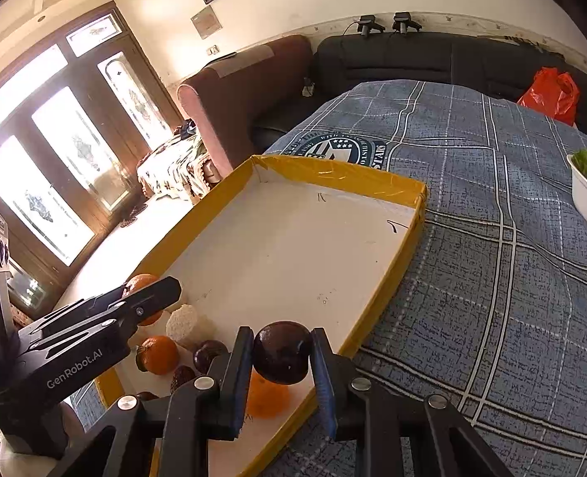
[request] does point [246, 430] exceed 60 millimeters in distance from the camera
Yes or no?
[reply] Yes
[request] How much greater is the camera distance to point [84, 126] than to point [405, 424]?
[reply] 1826 millimeters
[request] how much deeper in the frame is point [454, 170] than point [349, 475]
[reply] 150 millimeters
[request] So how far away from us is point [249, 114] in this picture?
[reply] 1258 millimeters
